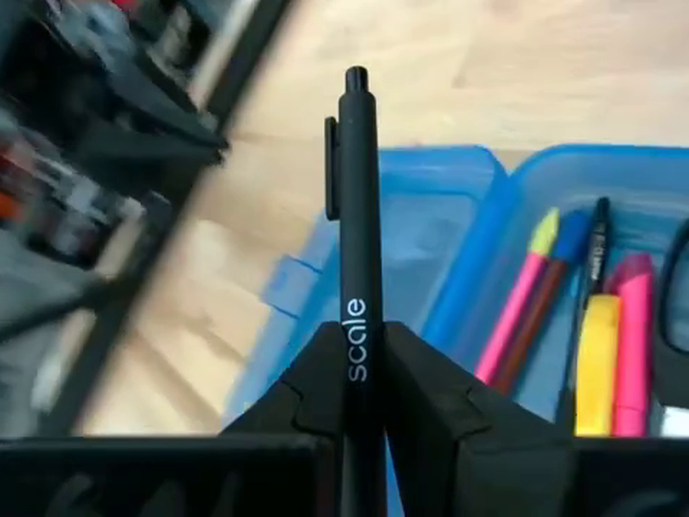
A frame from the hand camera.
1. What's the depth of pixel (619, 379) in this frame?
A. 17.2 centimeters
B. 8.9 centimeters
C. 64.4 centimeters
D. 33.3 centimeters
A.
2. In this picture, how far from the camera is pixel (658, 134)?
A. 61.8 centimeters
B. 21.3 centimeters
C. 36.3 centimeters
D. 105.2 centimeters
B.
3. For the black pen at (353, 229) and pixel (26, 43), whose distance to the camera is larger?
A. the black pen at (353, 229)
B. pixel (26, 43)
B.
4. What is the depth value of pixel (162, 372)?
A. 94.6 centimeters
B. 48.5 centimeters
B.
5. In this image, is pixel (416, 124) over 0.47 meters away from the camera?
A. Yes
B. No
B.
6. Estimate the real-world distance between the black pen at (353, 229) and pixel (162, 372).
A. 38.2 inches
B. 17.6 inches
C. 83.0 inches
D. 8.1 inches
B.
